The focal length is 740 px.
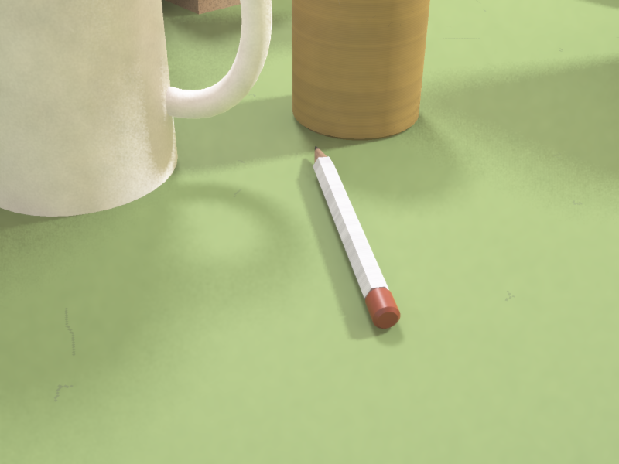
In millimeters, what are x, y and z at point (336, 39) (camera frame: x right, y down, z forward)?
(10, -70, 271)

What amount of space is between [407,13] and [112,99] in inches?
4.35

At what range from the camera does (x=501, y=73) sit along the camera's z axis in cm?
35.2

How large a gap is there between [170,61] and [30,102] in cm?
14.6

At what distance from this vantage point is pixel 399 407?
0.583 feet

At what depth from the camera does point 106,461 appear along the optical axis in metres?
0.164

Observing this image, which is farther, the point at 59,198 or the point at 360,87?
the point at 360,87

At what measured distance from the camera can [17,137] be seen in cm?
23.0

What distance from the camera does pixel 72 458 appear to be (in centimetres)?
16.5

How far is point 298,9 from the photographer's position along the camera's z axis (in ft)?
0.912

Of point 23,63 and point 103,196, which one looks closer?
point 23,63

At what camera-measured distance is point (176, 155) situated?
0.276 metres

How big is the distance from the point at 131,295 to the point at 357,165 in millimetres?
103

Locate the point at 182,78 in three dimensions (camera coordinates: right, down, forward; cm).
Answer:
(-5.9, -7.1, 34.5)

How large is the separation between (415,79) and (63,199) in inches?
5.50

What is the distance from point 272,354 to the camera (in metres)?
0.193

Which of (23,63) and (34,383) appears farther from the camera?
(23,63)

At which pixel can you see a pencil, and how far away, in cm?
(356,245), 22.1 cm
